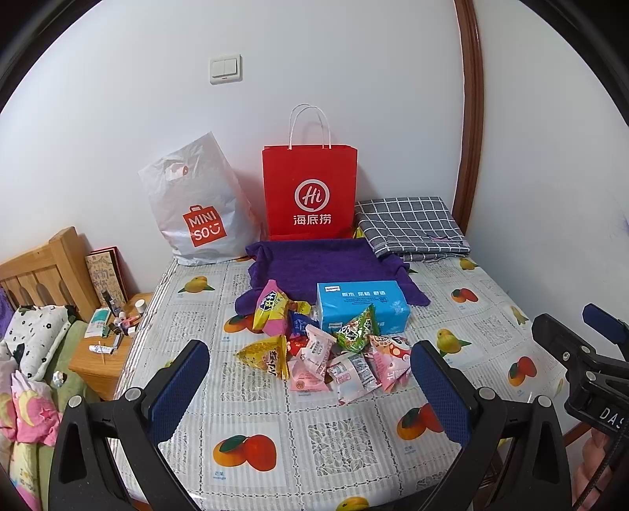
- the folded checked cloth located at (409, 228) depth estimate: 65 centimeters.
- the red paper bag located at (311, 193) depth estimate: 56 centimeters.
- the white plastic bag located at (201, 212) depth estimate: 51 centimeters.
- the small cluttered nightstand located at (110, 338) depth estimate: 55 centimeters.
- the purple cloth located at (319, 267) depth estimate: 57 centimeters.
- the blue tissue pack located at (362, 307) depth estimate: 38 centimeters.
